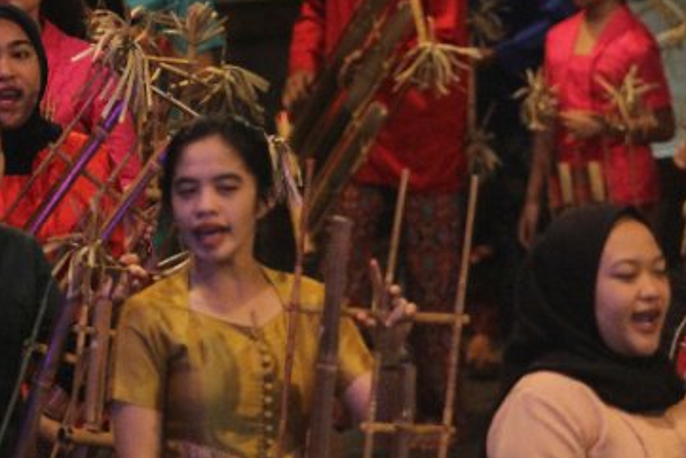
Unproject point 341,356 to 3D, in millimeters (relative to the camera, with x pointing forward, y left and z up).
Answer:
(8450, 3, -205)

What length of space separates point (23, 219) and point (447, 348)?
4376 mm

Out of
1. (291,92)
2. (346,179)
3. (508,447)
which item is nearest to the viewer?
(508,447)

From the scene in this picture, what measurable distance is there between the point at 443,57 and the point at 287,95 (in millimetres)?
1796

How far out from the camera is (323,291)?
826cm

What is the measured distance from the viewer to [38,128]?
31.7ft

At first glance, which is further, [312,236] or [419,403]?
[419,403]

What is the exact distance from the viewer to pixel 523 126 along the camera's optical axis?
1503 centimetres

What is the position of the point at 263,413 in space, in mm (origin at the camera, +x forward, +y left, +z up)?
(8419, 128, -296)

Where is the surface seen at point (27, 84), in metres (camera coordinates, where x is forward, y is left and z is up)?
(9.55, 0.58, 0.26)

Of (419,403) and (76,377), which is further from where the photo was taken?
(419,403)

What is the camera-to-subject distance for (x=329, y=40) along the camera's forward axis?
47.0 ft

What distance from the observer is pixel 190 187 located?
8.44m

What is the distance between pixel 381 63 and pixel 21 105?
1962mm

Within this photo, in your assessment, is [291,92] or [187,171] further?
[291,92]

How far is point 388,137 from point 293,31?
1002mm

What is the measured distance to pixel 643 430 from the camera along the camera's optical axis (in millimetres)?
7631

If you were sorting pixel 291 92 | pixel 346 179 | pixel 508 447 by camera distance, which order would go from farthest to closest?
pixel 291 92 > pixel 346 179 > pixel 508 447

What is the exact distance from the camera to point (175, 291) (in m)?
8.51

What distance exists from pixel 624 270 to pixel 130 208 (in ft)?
5.54

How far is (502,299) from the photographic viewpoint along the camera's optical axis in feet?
50.1

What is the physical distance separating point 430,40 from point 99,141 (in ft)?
10.4

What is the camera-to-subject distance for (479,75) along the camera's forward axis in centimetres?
1498
